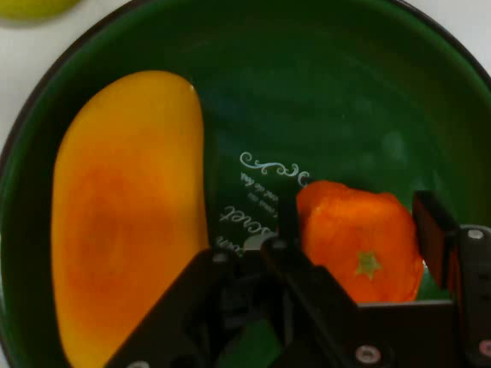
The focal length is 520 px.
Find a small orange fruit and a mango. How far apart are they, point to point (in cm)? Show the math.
Small orange fruit: at (363, 247), depth: about 17.7 cm
Mango: at (128, 213), depth: about 19.1 cm
Difference across the image: about 8.4 cm
Depth difference = 19.1 - 17.7 = 1.4 cm
Distance = sqrt(difference across the image^2 + depth difference^2) = sqrt(8.4^2 + 1.4^2) = 8.5 cm
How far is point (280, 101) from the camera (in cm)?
23.5
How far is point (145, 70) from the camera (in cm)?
22.3
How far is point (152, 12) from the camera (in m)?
0.211
